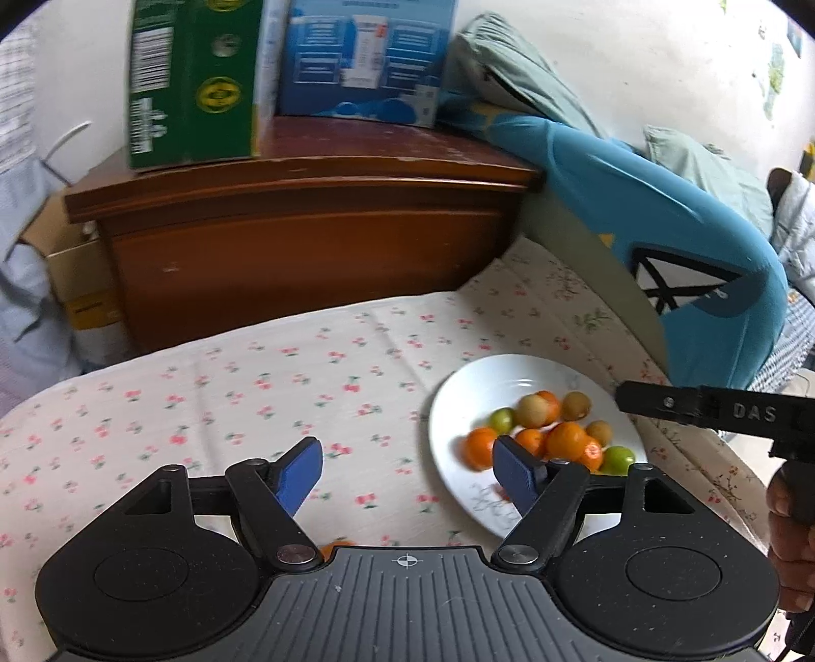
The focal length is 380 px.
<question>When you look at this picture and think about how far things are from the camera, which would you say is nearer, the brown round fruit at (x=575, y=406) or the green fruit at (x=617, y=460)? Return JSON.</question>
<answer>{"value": "green fruit"}</answer>
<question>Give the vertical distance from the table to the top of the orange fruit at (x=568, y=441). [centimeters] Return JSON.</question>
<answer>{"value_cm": 5.2}</answer>
